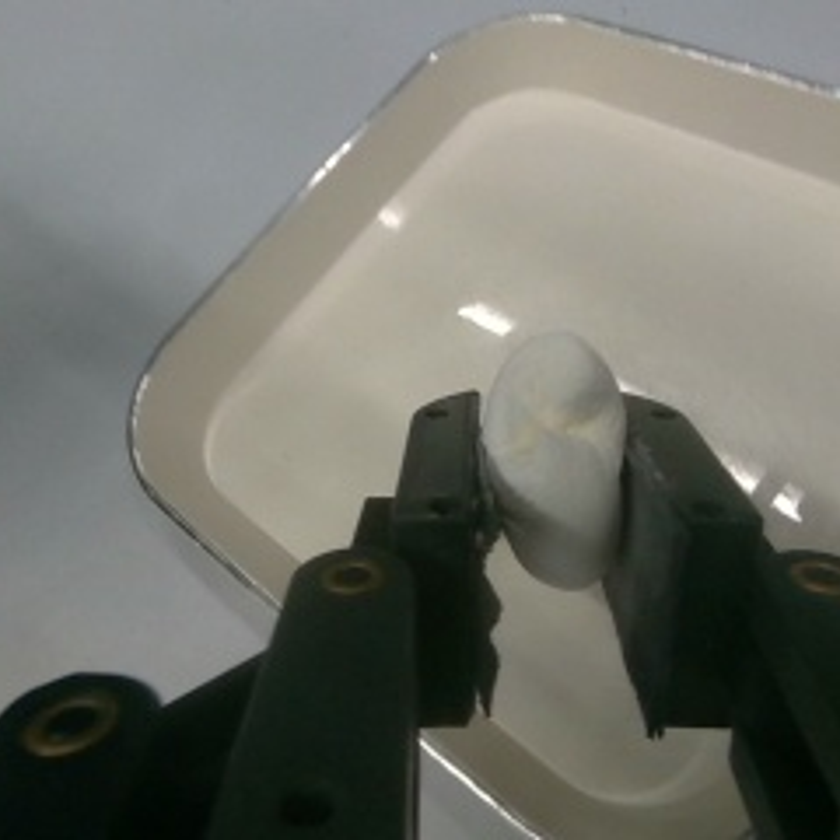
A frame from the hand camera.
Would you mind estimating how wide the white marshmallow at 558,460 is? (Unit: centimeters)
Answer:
I'd say 1.6 centimeters.
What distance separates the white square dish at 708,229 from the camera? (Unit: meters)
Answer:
It's 0.171 meters away.
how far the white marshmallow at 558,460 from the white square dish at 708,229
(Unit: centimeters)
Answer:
Around 10.6 centimeters, point to point.
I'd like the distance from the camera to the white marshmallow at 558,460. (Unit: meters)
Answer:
Approximately 0.087 meters.
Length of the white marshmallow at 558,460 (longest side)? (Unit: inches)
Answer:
Around 1.2 inches, longest side.
